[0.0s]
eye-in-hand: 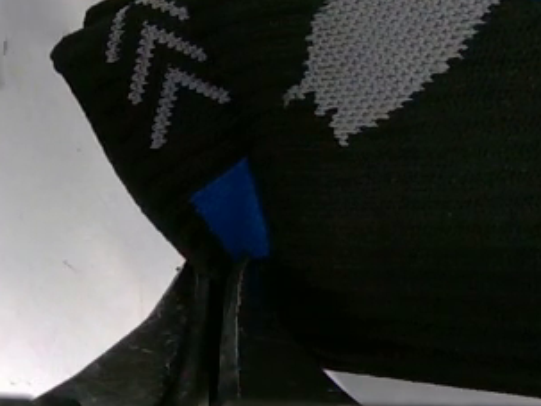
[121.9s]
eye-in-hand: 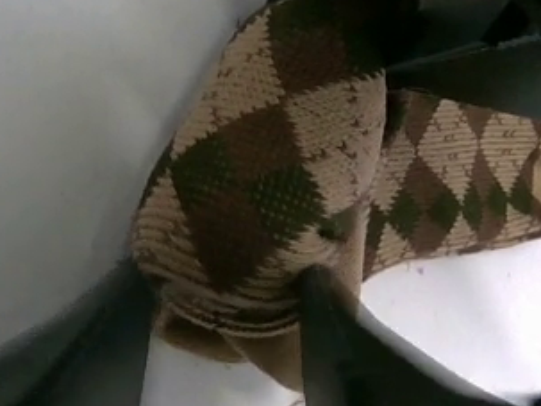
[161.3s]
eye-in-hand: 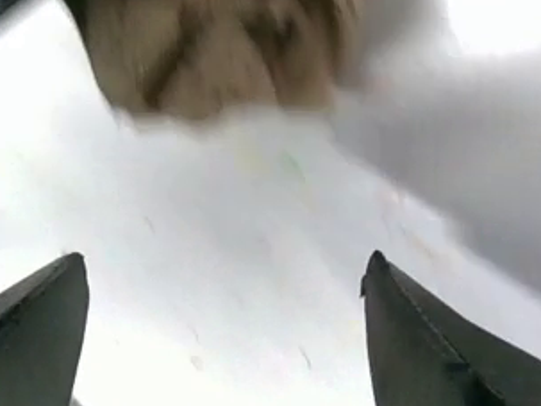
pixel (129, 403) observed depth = 324 millimetres
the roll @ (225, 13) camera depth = 134 millimetres
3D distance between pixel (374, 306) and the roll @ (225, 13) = 63 millimetres
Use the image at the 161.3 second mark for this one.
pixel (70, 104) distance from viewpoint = 259 millimetres
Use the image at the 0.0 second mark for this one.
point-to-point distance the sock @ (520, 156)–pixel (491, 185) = 6 millimetres
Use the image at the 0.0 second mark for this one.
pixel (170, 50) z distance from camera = 126 millimetres
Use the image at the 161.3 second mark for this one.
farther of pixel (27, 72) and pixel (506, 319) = pixel (27, 72)
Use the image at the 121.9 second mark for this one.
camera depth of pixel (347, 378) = 85 millimetres
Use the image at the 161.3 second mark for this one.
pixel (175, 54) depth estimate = 138 millimetres
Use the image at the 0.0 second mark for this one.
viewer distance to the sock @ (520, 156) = 105 millimetres
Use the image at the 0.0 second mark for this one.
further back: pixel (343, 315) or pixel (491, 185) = pixel (343, 315)
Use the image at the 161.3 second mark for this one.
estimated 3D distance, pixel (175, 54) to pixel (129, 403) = 227 millimetres
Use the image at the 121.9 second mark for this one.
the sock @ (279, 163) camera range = 132 millimetres
